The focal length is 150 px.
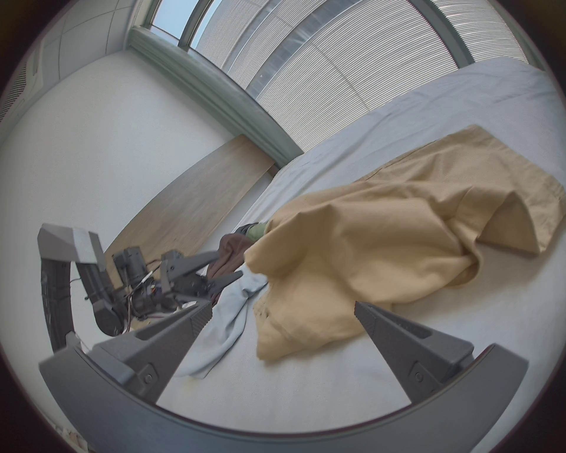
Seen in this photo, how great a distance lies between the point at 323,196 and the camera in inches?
9.75

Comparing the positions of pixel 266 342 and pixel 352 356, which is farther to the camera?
pixel 266 342

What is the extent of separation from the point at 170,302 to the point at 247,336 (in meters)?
0.140

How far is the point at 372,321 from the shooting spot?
0.067m

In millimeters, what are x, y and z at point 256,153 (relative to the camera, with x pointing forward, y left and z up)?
(1204, 218, 615)

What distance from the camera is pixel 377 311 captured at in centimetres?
6.8

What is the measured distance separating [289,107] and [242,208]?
840 millimetres

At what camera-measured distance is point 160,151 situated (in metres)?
0.791

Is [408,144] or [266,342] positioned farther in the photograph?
[408,144]

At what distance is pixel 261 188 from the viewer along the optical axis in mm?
1198

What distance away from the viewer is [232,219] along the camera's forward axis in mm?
976

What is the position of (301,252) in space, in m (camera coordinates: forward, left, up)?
(0.169, -0.021, -0.028)

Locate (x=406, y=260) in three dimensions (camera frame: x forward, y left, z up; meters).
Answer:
(0.099, -0.099, -0.027)

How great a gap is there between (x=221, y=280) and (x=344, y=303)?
0.209 meters

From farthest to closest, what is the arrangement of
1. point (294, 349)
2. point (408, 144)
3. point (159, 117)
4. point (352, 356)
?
1. point (159, 117)
2. point (408, 144)
3. point (294, 349)
4. point (352, 356)

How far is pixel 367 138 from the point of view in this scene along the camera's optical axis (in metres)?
0.415

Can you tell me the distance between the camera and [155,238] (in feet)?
2.159

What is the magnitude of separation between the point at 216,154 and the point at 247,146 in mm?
291

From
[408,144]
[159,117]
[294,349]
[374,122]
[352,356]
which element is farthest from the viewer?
[159,117]

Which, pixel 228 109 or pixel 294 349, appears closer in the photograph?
pixel 294 349

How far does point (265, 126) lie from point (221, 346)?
1291mm

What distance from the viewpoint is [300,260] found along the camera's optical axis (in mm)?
175

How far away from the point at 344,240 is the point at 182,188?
3.214 ft
